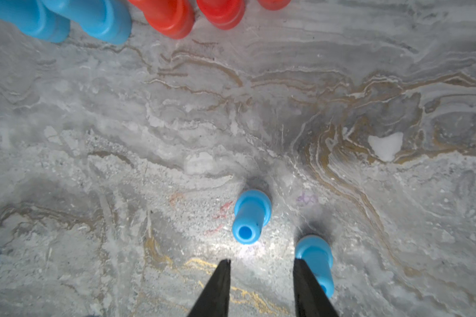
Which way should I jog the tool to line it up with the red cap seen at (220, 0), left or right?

left

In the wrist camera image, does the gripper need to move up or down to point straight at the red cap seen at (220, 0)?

up

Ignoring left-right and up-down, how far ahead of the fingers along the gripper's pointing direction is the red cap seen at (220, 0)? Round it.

7 cm

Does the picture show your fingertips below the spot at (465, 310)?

no

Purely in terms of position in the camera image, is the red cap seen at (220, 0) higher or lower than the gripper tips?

higher

